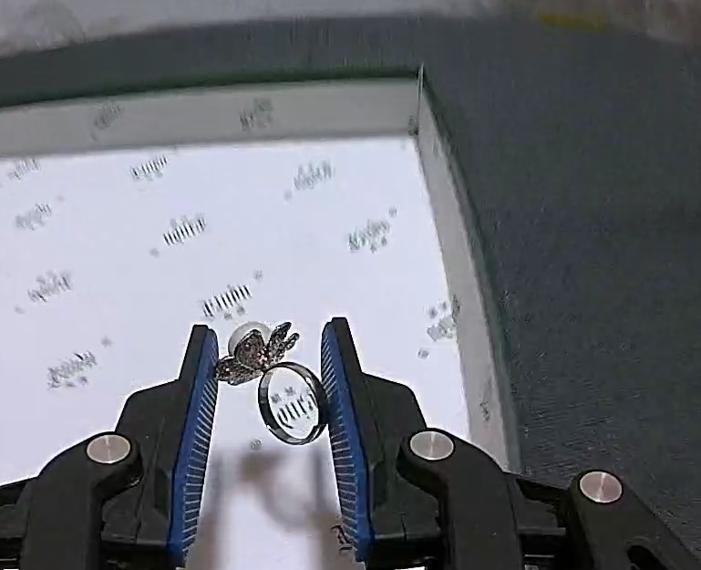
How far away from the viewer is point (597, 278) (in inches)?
7.80

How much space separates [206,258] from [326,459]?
91 mm

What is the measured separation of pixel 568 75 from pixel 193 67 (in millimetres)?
240

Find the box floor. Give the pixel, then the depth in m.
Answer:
[111, 261], 0.203 m

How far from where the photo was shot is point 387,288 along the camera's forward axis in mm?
194

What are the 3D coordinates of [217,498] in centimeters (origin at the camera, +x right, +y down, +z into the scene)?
(-3.5, 6.1, 14.6)

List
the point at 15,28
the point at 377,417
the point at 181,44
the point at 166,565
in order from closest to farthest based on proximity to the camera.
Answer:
1. the point at 166,565
2. the point at 377,417
3. the point at 181,44
4. the point at 15,28

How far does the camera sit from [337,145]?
246 mm

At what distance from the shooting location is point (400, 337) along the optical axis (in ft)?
0.595

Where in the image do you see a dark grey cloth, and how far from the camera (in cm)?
[674, 249], 20.6 cm

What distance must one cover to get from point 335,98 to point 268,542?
0.180m

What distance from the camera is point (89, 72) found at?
0.342 m

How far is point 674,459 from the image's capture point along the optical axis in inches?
5.91

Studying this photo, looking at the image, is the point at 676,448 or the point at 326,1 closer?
the point at 676,448

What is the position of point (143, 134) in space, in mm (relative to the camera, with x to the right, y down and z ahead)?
(-97, -70, 244)

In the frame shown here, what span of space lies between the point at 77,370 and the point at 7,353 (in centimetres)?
3.2

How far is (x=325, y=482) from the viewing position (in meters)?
0.150

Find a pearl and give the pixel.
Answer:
(243, 333)

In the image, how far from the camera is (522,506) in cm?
7.9

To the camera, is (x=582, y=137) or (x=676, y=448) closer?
(x=676, y=448)
